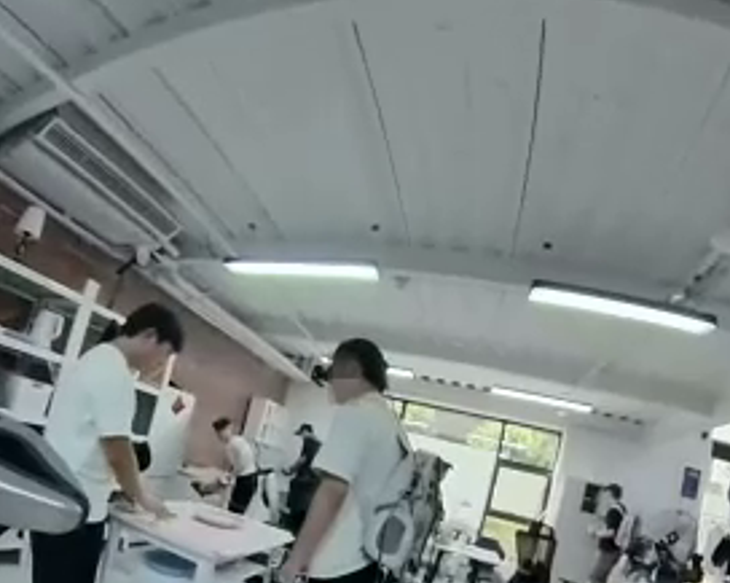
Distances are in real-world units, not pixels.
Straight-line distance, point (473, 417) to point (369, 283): 2.1 metres.
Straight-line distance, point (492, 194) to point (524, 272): 0.7 metres.
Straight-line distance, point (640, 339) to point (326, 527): 3.3 metres.
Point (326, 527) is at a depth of 1.1 metres.
